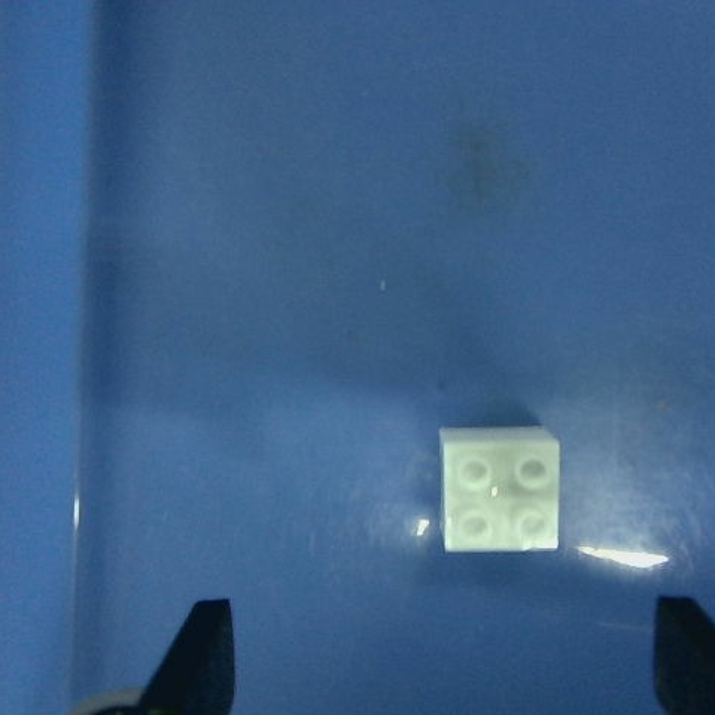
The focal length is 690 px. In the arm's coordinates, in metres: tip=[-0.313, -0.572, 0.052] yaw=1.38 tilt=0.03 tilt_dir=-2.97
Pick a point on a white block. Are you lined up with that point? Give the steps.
White block: at (499, 469)
Going straight down, the gripper lands at: (435, 523)
Error right in the image: about 0.018 m
Error up in the image: about 0.023 m
Image right, in the arm's axes = (cos(yaw), sin(yaw)) = (cos(1.38), sin(1.38)) = (0.190, 0.982)
Image up, in the arm's axes = (-sin(yaw), cos(yaw)) = (-0.982, 0.190)
Move = error right * image right + error up * image up = 0.018 * (0.190, 0.982) + 0.023 * (-0.982, 0.190) = (-0.019, 0.022) m
Goal = tip + move = (-0.313, -0.572) + (-0.019, 0.022) = (-0.332, -0.550) m
Distance to move = sqrt((-0.019)^2 + 0.022^2) = 0.029 m
Lined up (within 0.02 m)? 0.029 >= 0.02, so no
